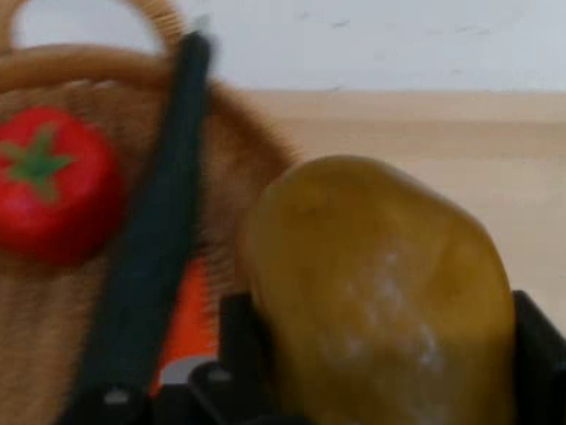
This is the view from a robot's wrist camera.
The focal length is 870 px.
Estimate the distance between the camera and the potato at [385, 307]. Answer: 155 millimeters
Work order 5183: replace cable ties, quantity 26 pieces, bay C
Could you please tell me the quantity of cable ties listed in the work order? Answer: 26 pieces
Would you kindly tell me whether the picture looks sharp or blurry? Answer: Quite blurry
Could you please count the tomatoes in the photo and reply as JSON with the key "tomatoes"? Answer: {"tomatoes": 1}
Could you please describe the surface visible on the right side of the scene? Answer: It is a pale, light-brown surface that looks like wood.
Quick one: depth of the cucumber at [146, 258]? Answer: 369 millimeters
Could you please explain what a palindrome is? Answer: A palindrome is a word or phrase that reads the same forwards and backwards, such as "level".
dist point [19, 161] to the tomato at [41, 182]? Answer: 15 millimeters
